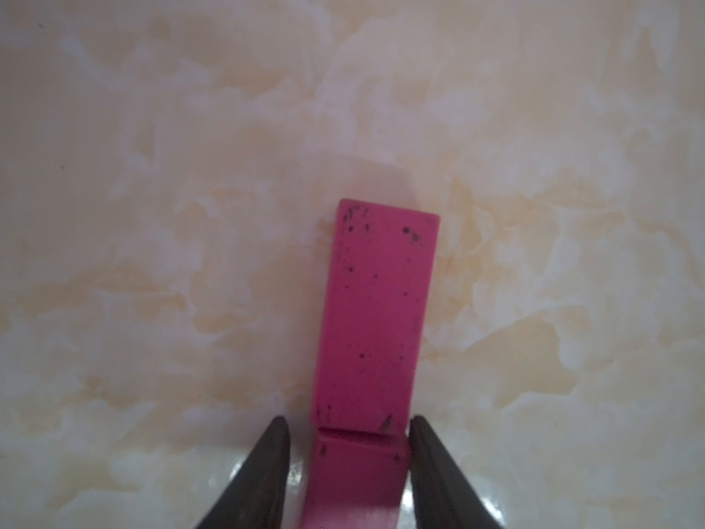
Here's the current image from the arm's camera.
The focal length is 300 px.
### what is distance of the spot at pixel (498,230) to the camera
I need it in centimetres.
9.7 cm

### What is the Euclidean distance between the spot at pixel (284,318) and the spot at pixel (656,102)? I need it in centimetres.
14.0 cm

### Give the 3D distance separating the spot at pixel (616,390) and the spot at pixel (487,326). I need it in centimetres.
5.4 cm

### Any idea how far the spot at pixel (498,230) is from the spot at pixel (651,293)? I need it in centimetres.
6.1 cm

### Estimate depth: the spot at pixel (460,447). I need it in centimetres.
10.2 cm

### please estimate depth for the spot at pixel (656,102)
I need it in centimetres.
9.9 cm

